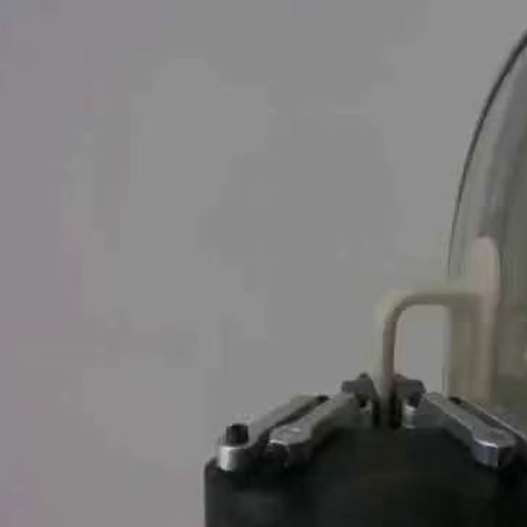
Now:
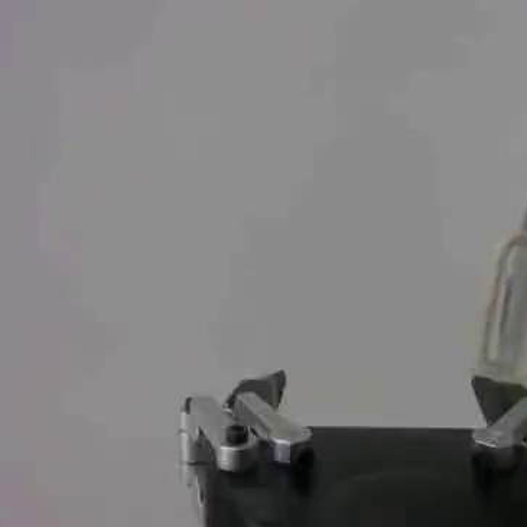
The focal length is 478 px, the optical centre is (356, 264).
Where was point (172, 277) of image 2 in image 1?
[64, 319]
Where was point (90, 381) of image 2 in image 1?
out of view
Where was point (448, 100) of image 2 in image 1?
[367, 30]
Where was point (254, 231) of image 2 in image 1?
[152, 244]
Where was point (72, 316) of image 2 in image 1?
out of view
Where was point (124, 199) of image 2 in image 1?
out of view
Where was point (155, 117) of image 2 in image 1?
out of view
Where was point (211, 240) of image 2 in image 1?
[101, 265]
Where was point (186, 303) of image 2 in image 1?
[89, 346]
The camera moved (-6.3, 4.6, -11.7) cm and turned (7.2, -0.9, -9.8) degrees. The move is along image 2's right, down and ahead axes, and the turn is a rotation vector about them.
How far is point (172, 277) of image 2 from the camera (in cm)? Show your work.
Same point in image 1: (64, 319)
Lens distortion: small
Corrected for the turn = (64, 319) rotated by (-7.2, 0.9, 9.8) degrees = (59, 329)
Disparity in x = 59 - 172 = -113 px
Pixels from centre = 59 - 356 = -297 px
Depth = (focal length * move right - pixels from centre * move ahead) / disparity = (478 * (-6.3) - (-297) * (-11.7)) / (-113) = (-3011.4 - 3474.9) / (-113) = -6486.3 / (-113) = 57.4 cm
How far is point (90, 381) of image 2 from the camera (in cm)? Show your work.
Same point in image 1: out of view, so can't triangulate
Estimated depth ~ 57.0 cm
